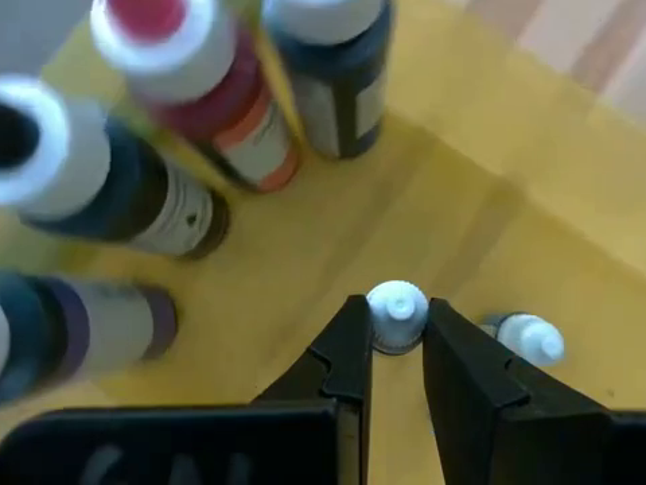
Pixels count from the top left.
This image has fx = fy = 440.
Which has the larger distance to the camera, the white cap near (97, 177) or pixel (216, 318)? Pixel (216, 318)
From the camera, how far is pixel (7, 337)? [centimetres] 10.5 cm
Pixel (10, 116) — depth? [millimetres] 91 mm
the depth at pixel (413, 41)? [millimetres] 191 mm
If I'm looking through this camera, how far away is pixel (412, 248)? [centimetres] 18.0 cm
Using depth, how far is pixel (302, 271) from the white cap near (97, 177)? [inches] 3.7 in
